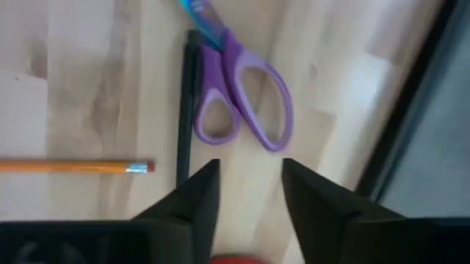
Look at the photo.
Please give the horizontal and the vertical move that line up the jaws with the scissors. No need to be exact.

2 centimeters to the left, 5 centimeters up

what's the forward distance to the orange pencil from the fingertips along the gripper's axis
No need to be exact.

approx. 5 centimeters

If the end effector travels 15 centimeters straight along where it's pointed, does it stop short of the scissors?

no

